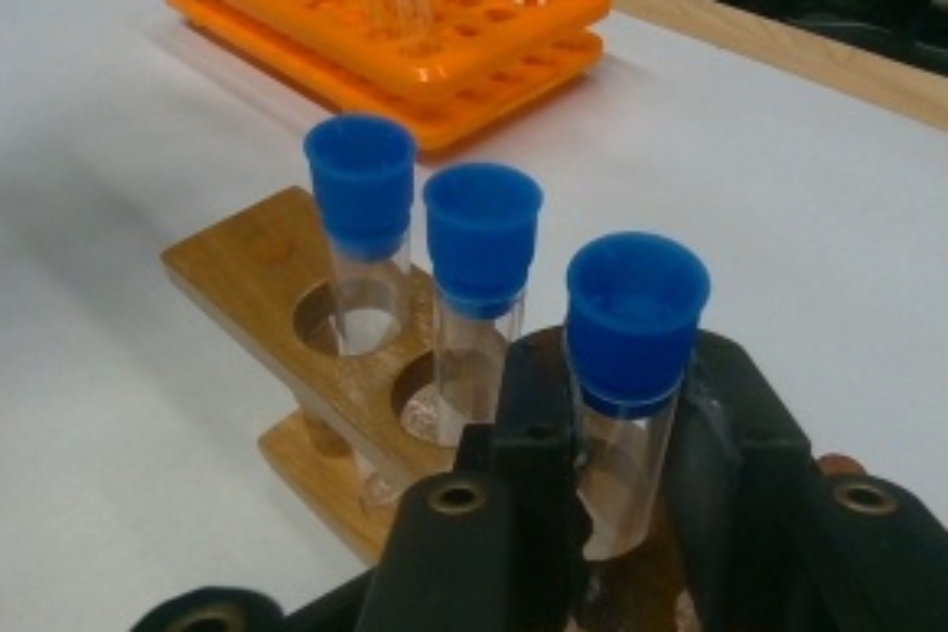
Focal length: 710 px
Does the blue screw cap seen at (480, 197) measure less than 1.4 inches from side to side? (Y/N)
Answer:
Y.
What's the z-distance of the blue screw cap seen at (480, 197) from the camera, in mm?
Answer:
Its depth is about 95 millimeters.
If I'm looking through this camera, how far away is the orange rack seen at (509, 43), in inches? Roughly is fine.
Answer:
12 inches or so.
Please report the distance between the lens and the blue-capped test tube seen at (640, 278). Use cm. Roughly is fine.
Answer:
The camera is 7 centimeters from the blue-capped test tube seen at (640, 278).
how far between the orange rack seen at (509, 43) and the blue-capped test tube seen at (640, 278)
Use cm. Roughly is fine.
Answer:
Around 26 centimeters, point to point.
